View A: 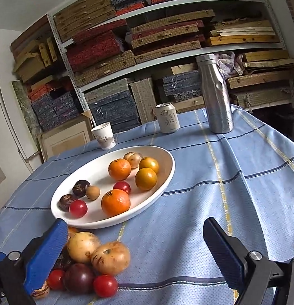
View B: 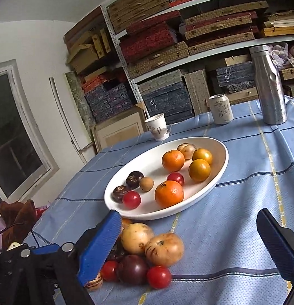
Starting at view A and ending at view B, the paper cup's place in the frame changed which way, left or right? right
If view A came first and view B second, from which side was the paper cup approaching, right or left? left
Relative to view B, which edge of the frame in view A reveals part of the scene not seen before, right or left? right
